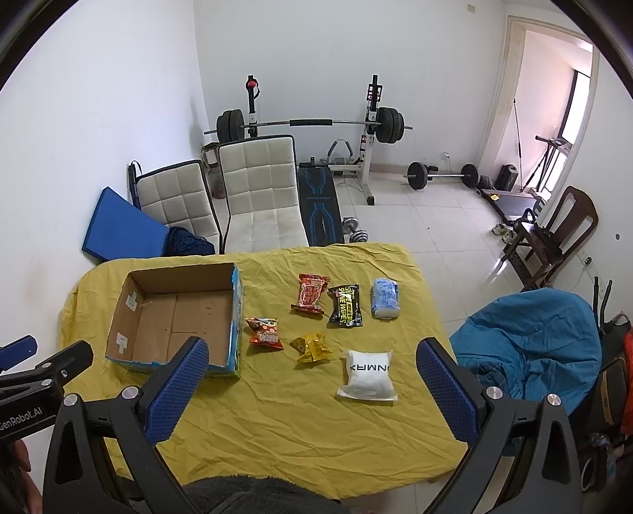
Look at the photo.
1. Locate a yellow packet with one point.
(312, 347)
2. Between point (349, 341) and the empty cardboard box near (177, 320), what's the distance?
approx. 444 mm
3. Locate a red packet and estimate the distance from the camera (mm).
(311, 294), 617 mm
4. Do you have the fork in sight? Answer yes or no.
no
